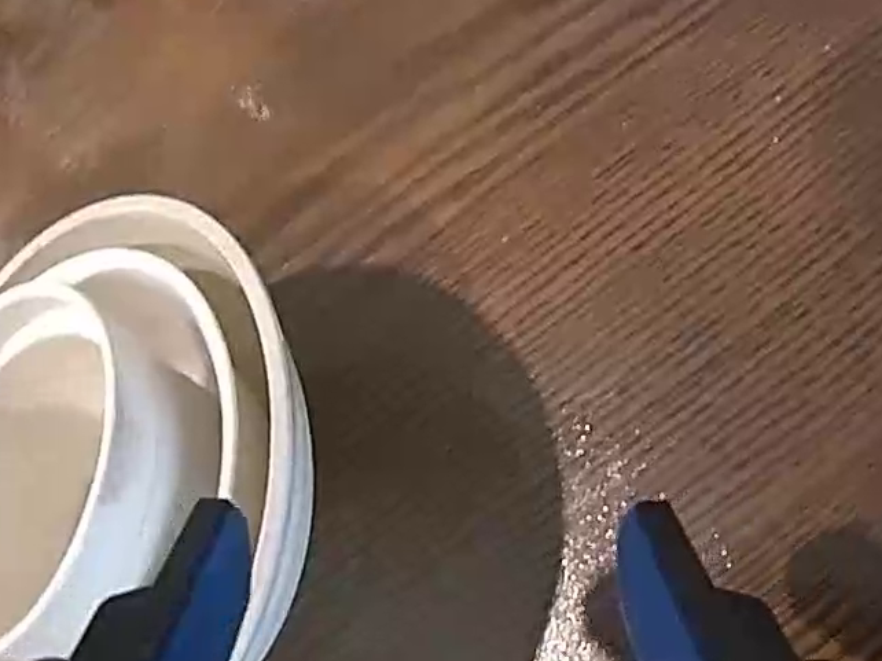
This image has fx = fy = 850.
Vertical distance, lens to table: 16.9cm.
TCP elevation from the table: 5.0cm.
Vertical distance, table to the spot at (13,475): 6.3cm.
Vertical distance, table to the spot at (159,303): 5.7cm.
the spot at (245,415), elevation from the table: 5.6cm.
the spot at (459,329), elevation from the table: 0.0cm.
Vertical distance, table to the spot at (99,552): 7.3cm.
